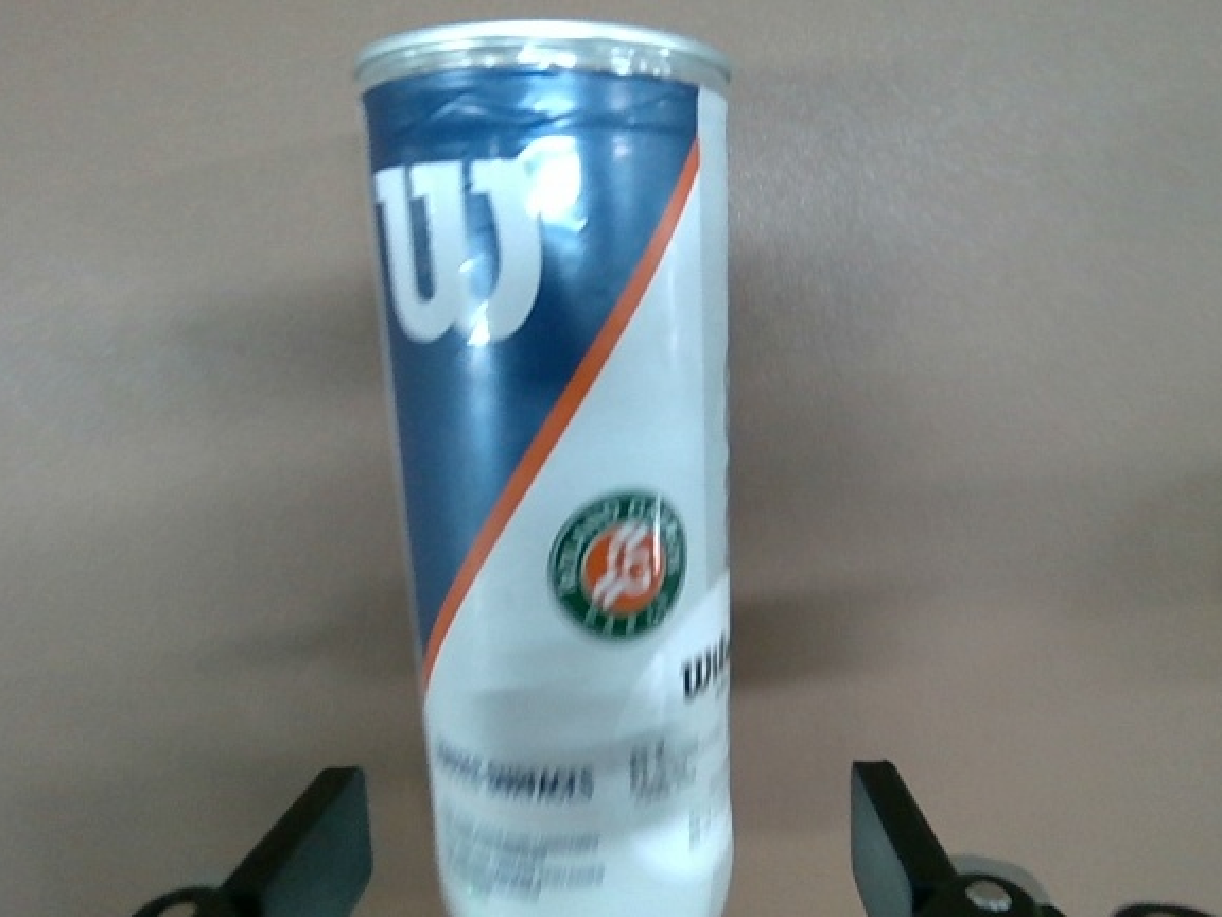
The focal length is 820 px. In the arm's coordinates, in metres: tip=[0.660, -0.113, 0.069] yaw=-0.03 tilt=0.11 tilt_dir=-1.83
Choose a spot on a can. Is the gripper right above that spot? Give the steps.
Can: at (548, 156)
Where the gripper would land: (611, 777)
Error right in the image ≈ -0.005 m
Error up in the image ≈ 0.115 m
Image right, in the arm's axes = (cos(yaw), sin(yaw)) = (cos(-0.03), sin(-0.03)) = (1.000, -0.030)
Image up, in the arm's axes = (-sin(yaw), cos(yaw)) = (0.030, 1.000)
Move = error right × image right + error up × image up = -0.005 × (1.000, -0.030) + 0.115 × (0.030, 1.000) = (-0.002, 0.115) m
New position = tip + move = (0.660, -0.113) + (-0.002, 0.115) = (0.658, 0.002) m
Length of the move = √((-0.002)² + 0.115²) = 0.115 m
Lined up (within 0.02 m)? 0.115 ≥ 0.02, so no
